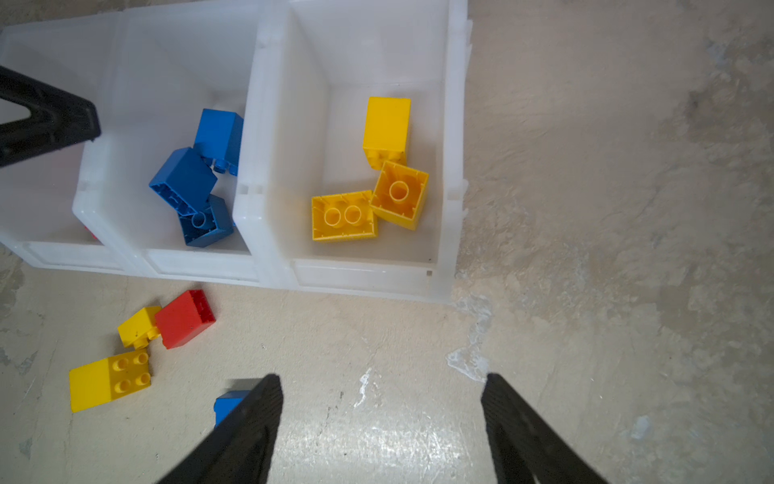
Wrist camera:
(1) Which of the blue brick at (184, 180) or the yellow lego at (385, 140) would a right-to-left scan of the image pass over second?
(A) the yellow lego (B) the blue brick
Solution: B
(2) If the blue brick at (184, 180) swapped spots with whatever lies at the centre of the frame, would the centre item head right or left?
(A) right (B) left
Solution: B
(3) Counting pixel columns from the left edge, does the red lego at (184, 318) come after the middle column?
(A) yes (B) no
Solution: B
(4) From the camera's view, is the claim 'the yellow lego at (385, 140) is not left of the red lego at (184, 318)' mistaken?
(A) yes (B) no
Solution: B
